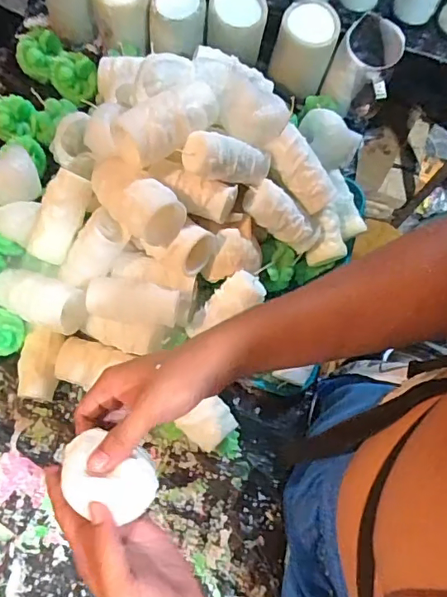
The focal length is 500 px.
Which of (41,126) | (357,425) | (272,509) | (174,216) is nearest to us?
(357,425)

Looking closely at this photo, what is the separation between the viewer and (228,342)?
0.397 meters

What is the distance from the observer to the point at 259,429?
0.665 m

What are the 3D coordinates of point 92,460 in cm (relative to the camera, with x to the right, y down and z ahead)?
(-10.0, 12.4, 35.9)

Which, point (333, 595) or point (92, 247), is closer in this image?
point (333, 595)

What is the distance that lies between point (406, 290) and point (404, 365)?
0.170 metres

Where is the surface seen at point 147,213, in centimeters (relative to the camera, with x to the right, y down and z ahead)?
(-8.7, -9.0, 55.8)

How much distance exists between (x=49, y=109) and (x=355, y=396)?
1.896ft

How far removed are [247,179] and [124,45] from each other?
316 mm

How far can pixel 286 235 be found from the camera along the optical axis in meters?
0.673

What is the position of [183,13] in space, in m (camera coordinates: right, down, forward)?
(-0.061, -0.394, 0.737)

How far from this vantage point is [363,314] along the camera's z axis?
41.7cm

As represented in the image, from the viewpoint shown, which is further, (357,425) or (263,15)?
(263,15)

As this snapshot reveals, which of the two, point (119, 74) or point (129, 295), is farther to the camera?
point (119, 74)

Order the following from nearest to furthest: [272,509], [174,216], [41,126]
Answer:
1. [174,216]
2. [272,509]
3. [41,126]

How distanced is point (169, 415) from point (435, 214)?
141.5 cm

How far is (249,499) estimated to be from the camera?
0.640 m

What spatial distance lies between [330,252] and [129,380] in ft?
1.316

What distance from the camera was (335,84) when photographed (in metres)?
0.781

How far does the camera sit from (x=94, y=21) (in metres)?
0.776

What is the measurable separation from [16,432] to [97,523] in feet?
1.182

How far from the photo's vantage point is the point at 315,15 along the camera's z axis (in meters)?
0.760

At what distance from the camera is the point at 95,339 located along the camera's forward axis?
64.9 centimetres
